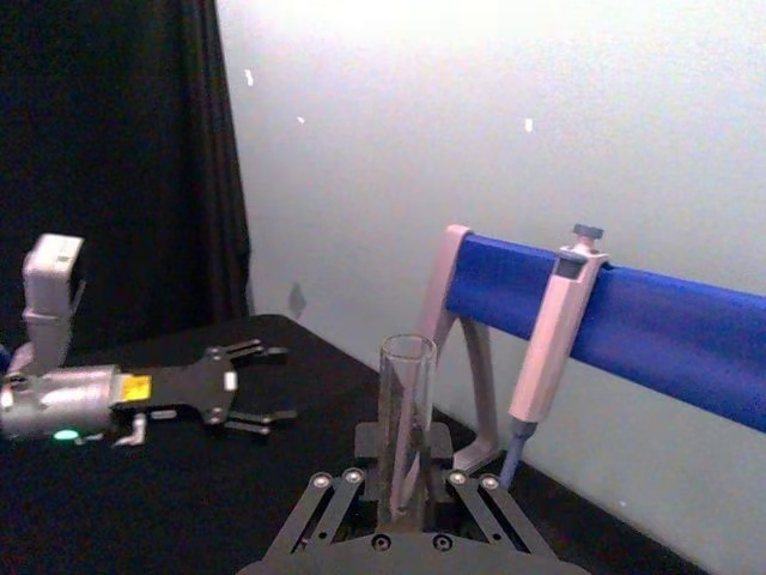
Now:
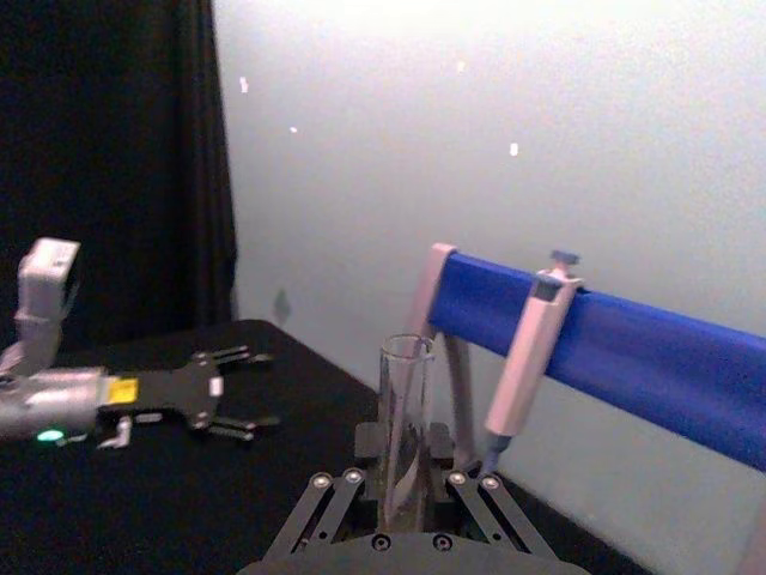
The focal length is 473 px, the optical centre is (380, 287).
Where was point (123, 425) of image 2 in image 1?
[138, 423]
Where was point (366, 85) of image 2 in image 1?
[373, 69]
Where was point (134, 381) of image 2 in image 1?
[147, 378]
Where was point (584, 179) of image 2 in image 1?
[604, 151]
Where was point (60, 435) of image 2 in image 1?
[75, 434]
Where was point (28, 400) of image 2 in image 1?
[41, 400]
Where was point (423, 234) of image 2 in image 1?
[436, 219]
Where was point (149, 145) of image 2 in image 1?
[157, 143]
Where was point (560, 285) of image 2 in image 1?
[584, 261]
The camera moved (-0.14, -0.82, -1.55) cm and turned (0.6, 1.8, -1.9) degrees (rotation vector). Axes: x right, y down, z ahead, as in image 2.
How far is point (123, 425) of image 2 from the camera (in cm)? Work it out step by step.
In image 1: (138, 423)
Lens distortion: small
With the camera's turn undone = (138, 423) rotated by (-0.6, -1.8, 1.9) degrees = (114, 422)
Parallax in x = 114 - 123 = -9 px, too small to triangulate
Depth ≈ 39.3 cm
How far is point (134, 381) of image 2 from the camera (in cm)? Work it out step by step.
In image 1: (147, 378)
Lens distortion: small
With the camera's turn undone = (147, 378) rotated by (-0.6, -1.8, 1.9) degrees = (125, 377)
Parallax in x = 125 - 134 = -9 px, too small to triangulate
Depth ≈ 41.7 cm
